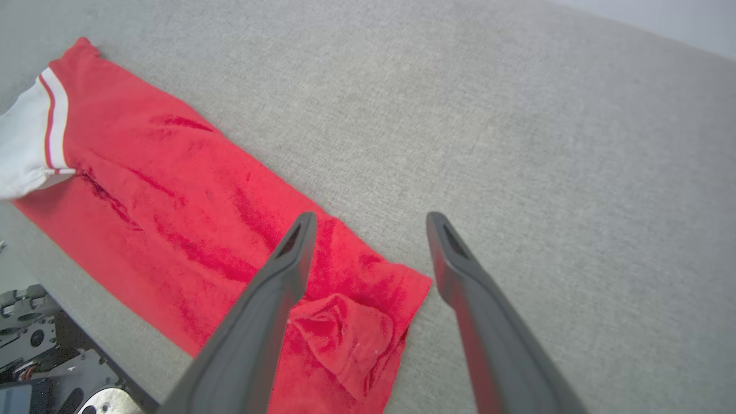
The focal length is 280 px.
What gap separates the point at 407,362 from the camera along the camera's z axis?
0.544ft

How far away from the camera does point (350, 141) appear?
0.716 feet

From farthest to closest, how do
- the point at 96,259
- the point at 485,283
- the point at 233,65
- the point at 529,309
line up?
the point at 233,65 > the point at 96,259 > the point at 529,309 > the point at 485,283

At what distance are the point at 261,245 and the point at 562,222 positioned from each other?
20.1 cm

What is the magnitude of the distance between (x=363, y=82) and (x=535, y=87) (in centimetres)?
14.5

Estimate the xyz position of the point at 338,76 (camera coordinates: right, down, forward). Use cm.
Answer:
(-2.5, -11.2, 24.6)

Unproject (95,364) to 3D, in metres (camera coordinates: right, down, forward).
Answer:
(-0.399, 0.238, 0.387)

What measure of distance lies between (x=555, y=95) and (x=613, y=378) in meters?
0.205

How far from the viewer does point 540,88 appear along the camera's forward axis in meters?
0.230

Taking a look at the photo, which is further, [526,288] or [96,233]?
[96,233]

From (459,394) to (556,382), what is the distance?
131 mm

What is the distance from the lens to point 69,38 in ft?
1.042

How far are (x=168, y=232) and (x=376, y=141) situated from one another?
165 mm

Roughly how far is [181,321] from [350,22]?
298mm

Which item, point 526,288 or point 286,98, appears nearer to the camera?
point 526,288

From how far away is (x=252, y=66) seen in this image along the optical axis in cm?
26.0

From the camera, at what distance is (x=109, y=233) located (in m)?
0.204

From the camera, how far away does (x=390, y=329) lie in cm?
15.8

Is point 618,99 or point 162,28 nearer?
point 618,99

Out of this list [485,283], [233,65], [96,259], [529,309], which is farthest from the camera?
[233,65]

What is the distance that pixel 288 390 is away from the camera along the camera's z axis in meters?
0.159

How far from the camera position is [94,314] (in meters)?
0.206

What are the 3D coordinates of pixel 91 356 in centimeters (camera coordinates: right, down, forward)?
(-40.9, 23.0, 39.2)
